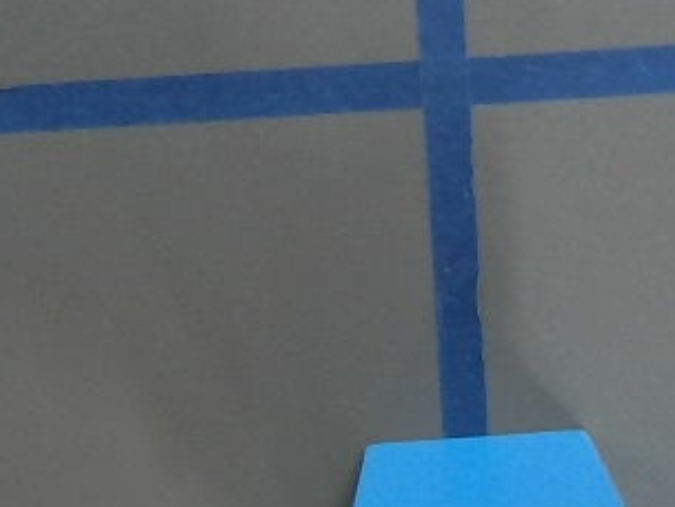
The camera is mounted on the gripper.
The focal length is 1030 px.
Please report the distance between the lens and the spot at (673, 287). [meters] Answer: 0.218 meters
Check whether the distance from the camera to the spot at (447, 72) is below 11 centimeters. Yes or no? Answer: No
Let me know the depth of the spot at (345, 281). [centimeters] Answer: 22.5 centimeters
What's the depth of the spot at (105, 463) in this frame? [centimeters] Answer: 23.6 centimeters
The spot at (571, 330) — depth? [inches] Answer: 8.7 inches
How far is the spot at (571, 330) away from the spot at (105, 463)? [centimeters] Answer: 10.7 centimeters
